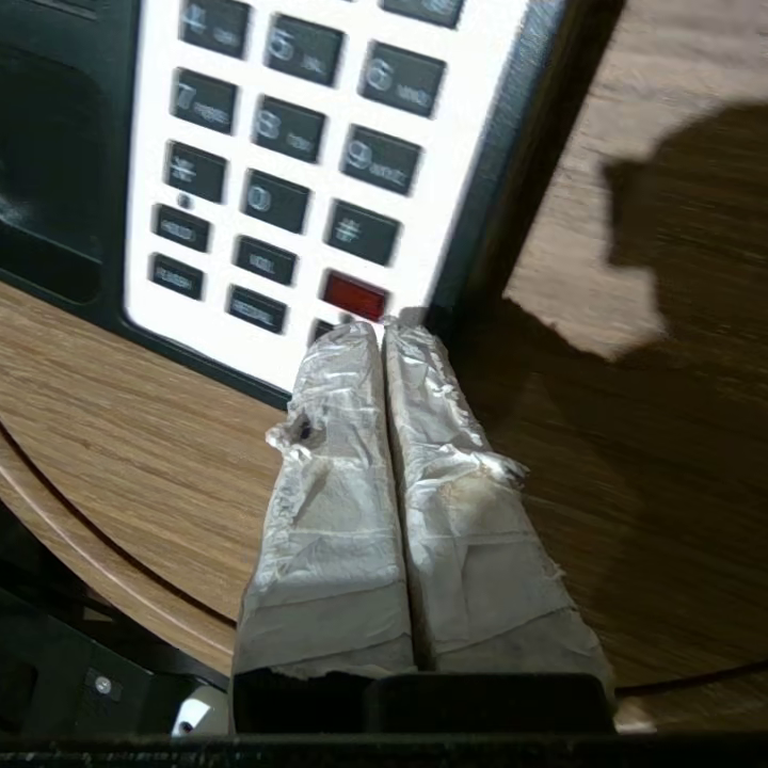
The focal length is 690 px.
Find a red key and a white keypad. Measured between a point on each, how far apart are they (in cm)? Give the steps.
Red key: pixel (356, 296), depth ≈ 14.1 cm
White keypad: pixel (272, 161), depth ≈ 13.7 cm
Offset in the image plane ≈ 3.1 cm
Depth offset = 14.1 − 13.7 = 0.4 cm
Distance = √(offset in the image plane² + depth offset²) = √(3.1² + 0.4²) = 3.1 cm
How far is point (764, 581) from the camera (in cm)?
15.8
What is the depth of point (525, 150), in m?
0.123
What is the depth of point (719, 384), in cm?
14.9
